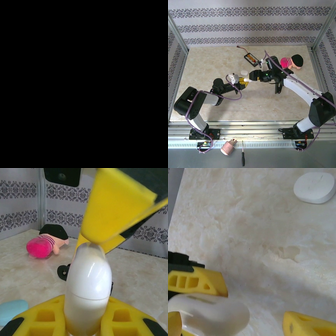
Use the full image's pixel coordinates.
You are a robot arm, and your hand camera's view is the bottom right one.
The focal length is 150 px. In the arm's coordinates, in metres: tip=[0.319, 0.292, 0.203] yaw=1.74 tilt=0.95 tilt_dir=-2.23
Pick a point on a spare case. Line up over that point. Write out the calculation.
Spare case: pixel (314, 187)
Where the gripper would land: (232, 318)
Error right in the image ≈ 0.022 m
Error up in the image ≈ 0.169 m
Image right, in the arm's axes = (cos(yaw), sin(yaw)) = (cos(1.74), sin(1.74)) = (-0.168, 0.986)
Image up, in the arm's axes = (-sin(yaw), cos(yaw)) = (-0.986, -0.168)
Move = error right * image right + error up * image up = 0.022 * (-0.168, 0.986) + 0.169 * (-0.986, -0.168) = (-0.170, -0.007) m
Target = tip + move = (0.319, 0.292) + (-0.170, -0.007) = (0.149, 0.285) m
Distance to move = sqrt((-0.170)^2 + (-0.007)^2) = 0.170 m
Lined up to begin with (within 0.02 m)? 0.170 >= 0.02, so no
